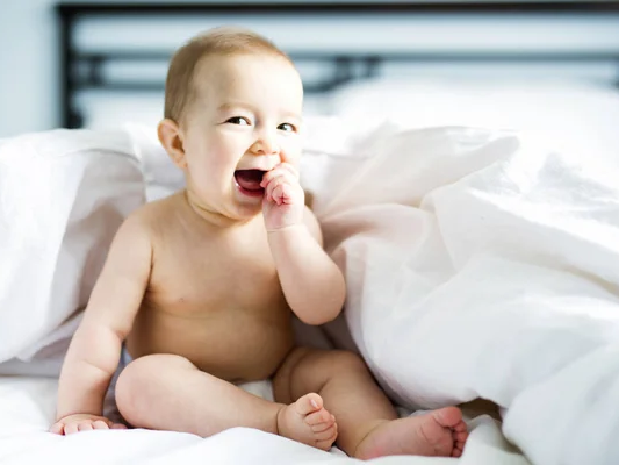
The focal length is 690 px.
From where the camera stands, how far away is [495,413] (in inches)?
28.6

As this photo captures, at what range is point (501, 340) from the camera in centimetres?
63

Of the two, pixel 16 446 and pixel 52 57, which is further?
pixel 52 57

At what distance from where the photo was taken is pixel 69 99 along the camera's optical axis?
2225 mm

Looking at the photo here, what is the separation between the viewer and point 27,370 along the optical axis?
0.95 m

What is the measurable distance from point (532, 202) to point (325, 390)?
323mm

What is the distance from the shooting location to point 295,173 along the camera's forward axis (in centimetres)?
87

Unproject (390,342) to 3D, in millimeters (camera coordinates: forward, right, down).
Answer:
(758, 89, 121)

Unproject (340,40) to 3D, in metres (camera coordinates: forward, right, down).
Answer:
(2.22, 0.10, -0.62)

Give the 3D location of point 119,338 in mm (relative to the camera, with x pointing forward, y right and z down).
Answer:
(848, -235, 131)

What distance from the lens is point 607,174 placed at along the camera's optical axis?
77cm

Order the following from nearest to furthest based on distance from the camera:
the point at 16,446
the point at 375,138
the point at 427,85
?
1. the point at 16,446
2. the point at 375,138
3. the point at 427,85

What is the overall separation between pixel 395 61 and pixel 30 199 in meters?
1.57

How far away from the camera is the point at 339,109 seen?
6.22ft

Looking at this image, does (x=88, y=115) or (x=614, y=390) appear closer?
(x=614, y=390)

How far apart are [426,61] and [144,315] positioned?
5.11 ft

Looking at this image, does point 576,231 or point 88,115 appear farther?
point 88,115

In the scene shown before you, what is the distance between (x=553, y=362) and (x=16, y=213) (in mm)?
655

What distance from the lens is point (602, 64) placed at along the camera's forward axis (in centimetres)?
223

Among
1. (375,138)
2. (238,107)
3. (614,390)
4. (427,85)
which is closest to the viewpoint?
(614,390)

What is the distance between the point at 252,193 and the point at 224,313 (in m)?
0.17

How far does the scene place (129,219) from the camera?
925 millimetres

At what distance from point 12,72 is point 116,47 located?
350 millimetres
